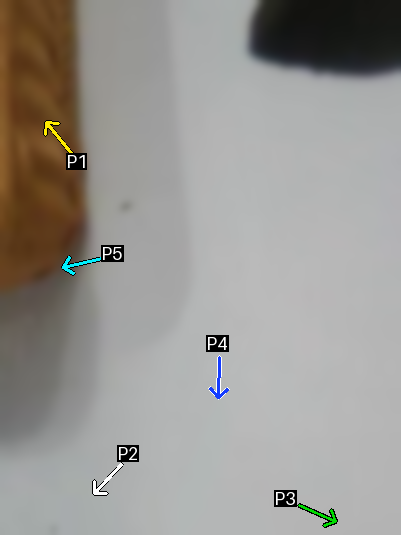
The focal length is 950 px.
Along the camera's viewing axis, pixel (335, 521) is 383 millimeters out.
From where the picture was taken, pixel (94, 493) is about 453 millimeters away.
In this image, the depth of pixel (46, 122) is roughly 447 millimeters.
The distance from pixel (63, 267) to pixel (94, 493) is 115 millimeters.
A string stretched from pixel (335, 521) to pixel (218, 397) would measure 76 millimeters.
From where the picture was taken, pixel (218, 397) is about 422 millimeters away.
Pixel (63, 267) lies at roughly 481 millimeters from the camera.
